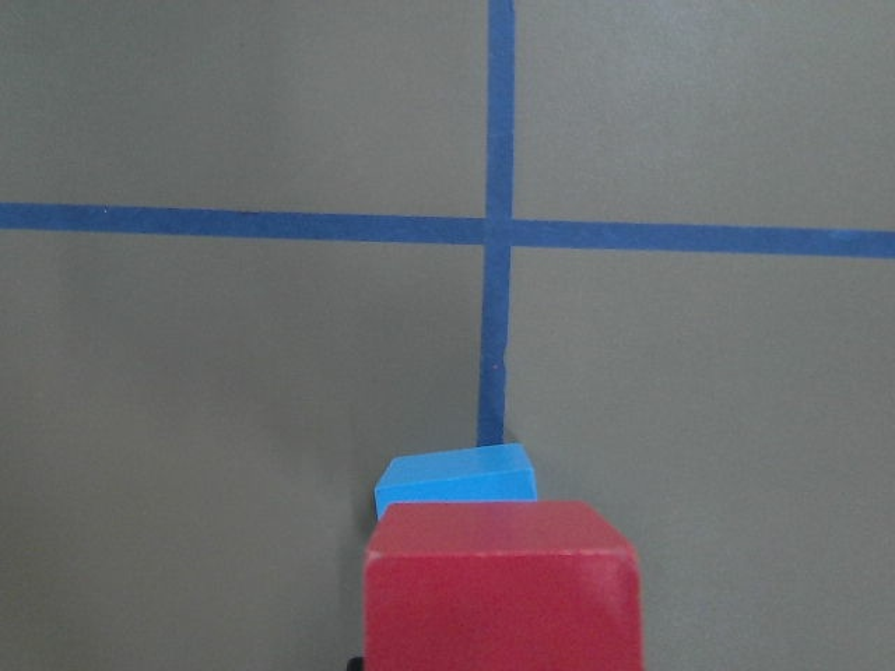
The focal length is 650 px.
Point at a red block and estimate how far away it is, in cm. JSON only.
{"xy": [477, 586], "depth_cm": 12.0}
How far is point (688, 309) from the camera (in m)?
0.24
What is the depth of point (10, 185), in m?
0.24
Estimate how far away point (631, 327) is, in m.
0.24
